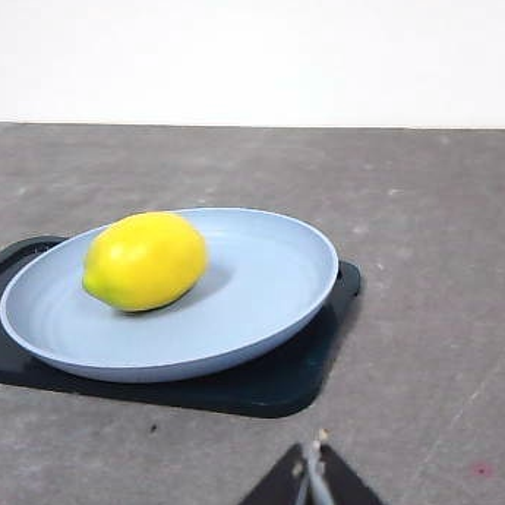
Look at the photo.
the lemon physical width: 7 cm
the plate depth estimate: 42 cm
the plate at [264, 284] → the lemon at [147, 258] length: 8 cm
